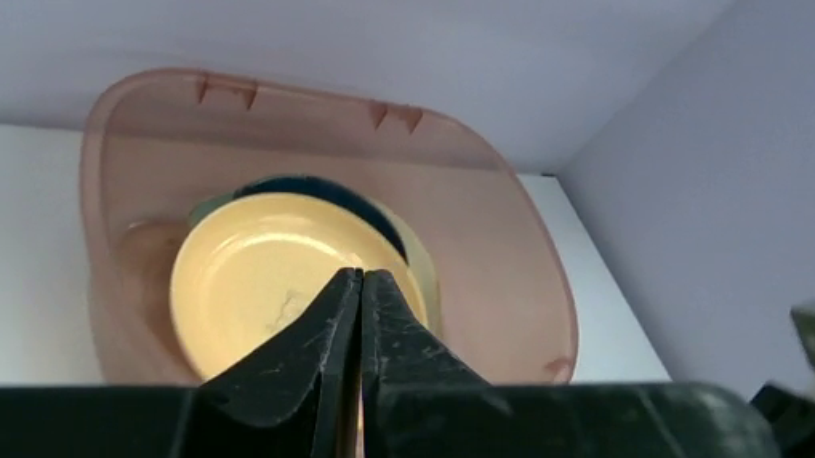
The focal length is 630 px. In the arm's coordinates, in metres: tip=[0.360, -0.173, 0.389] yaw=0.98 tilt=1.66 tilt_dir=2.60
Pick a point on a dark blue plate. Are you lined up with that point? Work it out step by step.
Dark blue plate: at (314, 186)
Where the gripper would land if lowered vertically: below the image
Gap right in the image ~ 0.067 m
Gap up in the image ~ 0.301 m
Image right, in the arm's axes = (cos(yaw), sin(yaw)) = (cos(0.98), sin(0.98)) = (0.557, 0.830)
Image up, in the arm's axes = (-sin(yaw), cos(yaw)) = (-0.830, 0.557)
Move = gap right * image right + gap up * image up = 0.067 * (0.557, 0.830) + 0.301 * (-0.830, 0.557) = (-0.213, 0.223) m
Goal = tip + move = (0.360, -0.173) + (-0.213, 0.223) = (0.147, 0.050) m
Distance to move = sqrt((-0.213)**2 + 0.223**2) = 0.308 m
Lined up (within 0.02 m)? 0.308 >= 0.02, so no
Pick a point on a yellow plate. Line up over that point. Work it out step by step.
Yellow plate: at (258, 258)
Where the gripper would land if lowered vertically: below the image
Gap right in the image ~ 0.034 m
Gap up in the image ~ 0.220 m
Image right, in the arm's axes = (cos(yaw), sin(yaw)) = (cos(0.98), sin(0.98)) = (0.557, 0.830)
Image up, in the arm's axes = (-sin(yaw), cos(yaw)) = (-0.830, 0.557)
Move = gap right * image right + gap up * image up = 0.034 * (0.557, 0.830) + 0.220 * (-0.830, 0.557) = (-0.164, 0.151) m
Goal = tip + move = (0.360, -0.173) + (-0.164, 0.151) = (0.196, -0.022) m
Distance to move = sqrt((-0.164)**2 + 0.151**2) = 0.223 m
Lined up to begin with (within 0.02 m)? 0.223 >= 0.02, so no
